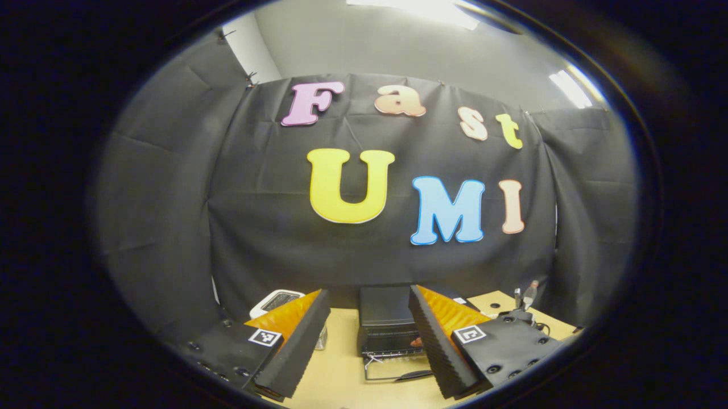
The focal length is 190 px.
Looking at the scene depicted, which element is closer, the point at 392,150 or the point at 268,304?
the point at 268,304

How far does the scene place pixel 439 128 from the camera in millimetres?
744

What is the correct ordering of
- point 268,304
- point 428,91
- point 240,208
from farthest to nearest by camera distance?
point 428,91 > point 240,208 > point 268,304

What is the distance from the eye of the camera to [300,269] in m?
0.681

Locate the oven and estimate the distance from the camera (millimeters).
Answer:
[387,318], 391 millimeters

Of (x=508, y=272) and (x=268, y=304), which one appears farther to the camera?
(x=508, y=272)

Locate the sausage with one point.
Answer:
(417, 341)

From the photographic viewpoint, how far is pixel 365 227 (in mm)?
701

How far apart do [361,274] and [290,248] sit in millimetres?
310

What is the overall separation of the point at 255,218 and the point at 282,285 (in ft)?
1.148

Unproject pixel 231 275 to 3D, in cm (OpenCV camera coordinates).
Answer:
(-65.0, 37.0, 65.4)

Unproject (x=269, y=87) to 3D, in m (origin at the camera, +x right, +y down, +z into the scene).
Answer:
(-0.553, -0.806, 0.722)

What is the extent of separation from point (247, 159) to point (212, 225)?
39.7 cm

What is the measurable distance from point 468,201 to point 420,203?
23.6cm

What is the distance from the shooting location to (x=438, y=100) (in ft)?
2.505

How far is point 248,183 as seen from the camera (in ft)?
2.224

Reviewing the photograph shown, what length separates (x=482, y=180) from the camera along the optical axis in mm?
731

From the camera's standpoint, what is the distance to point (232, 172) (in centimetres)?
67.2

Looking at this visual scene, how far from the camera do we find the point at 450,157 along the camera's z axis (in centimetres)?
73.3

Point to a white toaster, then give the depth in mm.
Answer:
(278, 298), 500 mm
